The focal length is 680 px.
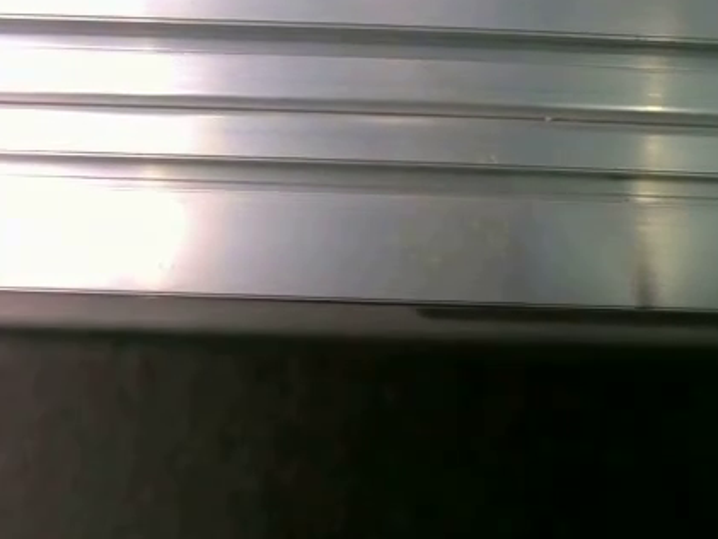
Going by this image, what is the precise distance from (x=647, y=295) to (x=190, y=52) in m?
0.153

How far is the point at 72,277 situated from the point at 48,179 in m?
0.030

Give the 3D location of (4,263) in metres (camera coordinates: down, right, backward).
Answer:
(-0.002, -0.105, -0.208)

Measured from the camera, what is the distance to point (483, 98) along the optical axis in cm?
19.8

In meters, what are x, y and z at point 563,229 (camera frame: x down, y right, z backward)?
(-0.012, 0.061, -0.198)

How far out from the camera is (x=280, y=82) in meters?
0.202

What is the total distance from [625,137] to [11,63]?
7.18 inches

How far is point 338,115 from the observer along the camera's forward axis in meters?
0.201

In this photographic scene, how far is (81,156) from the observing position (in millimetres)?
207

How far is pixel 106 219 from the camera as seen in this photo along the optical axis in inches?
8.11

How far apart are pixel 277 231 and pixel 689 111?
12.8 centimetres

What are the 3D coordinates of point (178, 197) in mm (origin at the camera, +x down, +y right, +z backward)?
(-21, -53, -205)

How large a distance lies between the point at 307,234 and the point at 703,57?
129mm

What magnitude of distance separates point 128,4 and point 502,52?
4.34 inches

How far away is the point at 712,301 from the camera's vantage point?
0.194 m

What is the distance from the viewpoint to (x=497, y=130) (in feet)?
0.651

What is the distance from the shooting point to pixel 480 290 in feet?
0.653

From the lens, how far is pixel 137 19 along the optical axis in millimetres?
204
